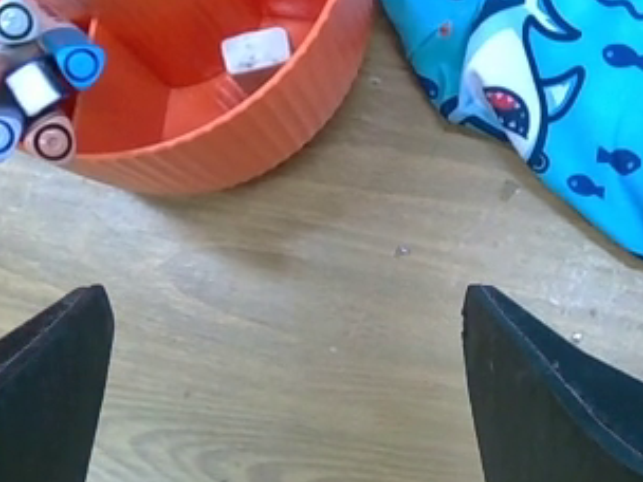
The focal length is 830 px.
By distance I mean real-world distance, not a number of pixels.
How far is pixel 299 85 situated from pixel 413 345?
0.375ft

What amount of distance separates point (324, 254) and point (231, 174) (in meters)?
0.059

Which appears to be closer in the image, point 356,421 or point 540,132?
point 540,132

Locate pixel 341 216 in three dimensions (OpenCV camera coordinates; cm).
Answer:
(0.8, -1.0, 32.1)

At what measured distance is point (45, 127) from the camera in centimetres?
20.0

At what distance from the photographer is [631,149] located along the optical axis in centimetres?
28.6

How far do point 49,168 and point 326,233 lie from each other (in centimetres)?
12.0

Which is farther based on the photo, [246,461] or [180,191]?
[246,461]

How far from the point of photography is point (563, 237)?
12.12 inches

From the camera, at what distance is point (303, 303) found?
0.320 meters

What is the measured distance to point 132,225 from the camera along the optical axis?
335mm

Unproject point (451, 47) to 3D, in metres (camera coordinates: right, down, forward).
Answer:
(0.047, -0.070, 0.299)

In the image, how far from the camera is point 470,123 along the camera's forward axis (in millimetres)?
303

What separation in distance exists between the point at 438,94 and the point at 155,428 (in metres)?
0.167

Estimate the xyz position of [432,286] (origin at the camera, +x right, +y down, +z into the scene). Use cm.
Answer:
(4.2, 1.7, 31.3)

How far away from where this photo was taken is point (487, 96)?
28.7cm

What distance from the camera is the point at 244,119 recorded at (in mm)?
239

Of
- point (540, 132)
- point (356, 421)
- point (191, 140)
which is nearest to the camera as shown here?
point (191, 140)

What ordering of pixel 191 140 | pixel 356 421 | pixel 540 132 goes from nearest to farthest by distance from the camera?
1. pixel 191 140
2. pixel 540 132
3. pixel 356 421

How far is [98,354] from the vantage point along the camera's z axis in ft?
0.465

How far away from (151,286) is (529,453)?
0.243 m

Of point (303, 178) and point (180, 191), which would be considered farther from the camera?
point (303, 178)

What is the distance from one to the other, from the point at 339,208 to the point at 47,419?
215 millimetres
